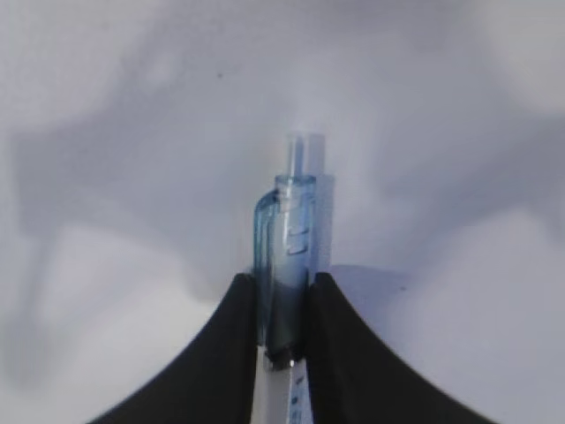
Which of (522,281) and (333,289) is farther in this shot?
(522,281)

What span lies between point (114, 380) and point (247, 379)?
2.56 inches

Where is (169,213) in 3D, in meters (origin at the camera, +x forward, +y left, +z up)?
(0.121, 0.032, -0.005)

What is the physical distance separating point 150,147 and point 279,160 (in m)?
0.035

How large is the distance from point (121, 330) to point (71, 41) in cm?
8.2

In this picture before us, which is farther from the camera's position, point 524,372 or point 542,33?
point 524,372

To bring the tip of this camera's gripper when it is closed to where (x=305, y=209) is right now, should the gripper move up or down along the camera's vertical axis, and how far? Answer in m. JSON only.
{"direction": "up", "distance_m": 0.022}

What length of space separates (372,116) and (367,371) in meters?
0.068

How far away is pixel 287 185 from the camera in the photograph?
0.367 feet

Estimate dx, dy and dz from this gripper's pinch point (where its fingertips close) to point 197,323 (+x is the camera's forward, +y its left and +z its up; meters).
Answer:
(0.008, 0.025, -0.013)

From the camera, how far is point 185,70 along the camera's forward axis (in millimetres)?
114

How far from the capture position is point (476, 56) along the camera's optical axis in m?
0.114

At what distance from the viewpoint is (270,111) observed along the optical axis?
0.115 metres

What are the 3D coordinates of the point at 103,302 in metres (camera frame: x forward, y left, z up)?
(0.127, 0.053, -0.031)

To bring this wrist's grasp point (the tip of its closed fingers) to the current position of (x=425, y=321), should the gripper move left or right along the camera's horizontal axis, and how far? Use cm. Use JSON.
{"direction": "right", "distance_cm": 4.4}

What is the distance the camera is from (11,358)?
0.130 metres

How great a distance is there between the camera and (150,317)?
12.8 cm

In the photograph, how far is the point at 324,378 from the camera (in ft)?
0.294

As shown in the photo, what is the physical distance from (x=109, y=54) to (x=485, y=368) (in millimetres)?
142

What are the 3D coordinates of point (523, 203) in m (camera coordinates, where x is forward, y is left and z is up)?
(0.124, -0.068, -0.002)

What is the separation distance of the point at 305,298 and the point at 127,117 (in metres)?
0.067

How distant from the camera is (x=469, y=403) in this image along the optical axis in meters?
0.138

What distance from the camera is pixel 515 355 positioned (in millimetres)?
135

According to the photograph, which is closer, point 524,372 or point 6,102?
point 6,102

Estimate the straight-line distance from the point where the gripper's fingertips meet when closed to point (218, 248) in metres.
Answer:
0.020
